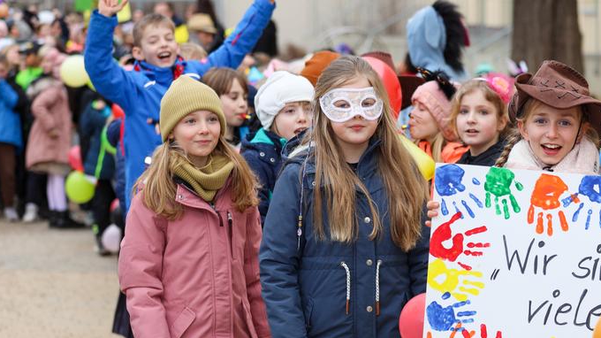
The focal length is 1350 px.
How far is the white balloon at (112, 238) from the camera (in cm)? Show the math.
Edge pixels: (114, 223), (108, 252)
Real span ≈ 25.9 cm
Apparent span = √((114 - 108)² + (252 - 223)²) = 30 px
Depth = focal length × real span / apparent span = 1350 × 25.9 / 30 = 1165.5 cm
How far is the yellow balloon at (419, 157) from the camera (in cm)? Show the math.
Edge pixels: (401, 134), (430, 180)
Real span ≈ 23.8 cm
Apparent span = √((430 - 401)² + (180 - 134)²) = 54 px
Depth = focal length × real span / apparent span = 1350 × 23.8 / 54 = 595.0 cm
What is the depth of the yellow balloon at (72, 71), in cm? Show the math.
Edge pixels: (74, 54), (74, 88)
Real span ≈ 30.5 cm
Apparent span = 88 - 54 = 34 px
Depth = focal length × real span / apparent span = 1350 × 30.5 / 34 = 1211.0 cm
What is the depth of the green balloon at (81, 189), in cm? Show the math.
Edge pixels: (79, 171), (79, 204)
Real span ≈ 32.7 cm
Apparent span = 204 - 171 = 33 px
Depth = focal length × real span / apparent span = 1350 × 32.7 / 33 = 1337.7 cm
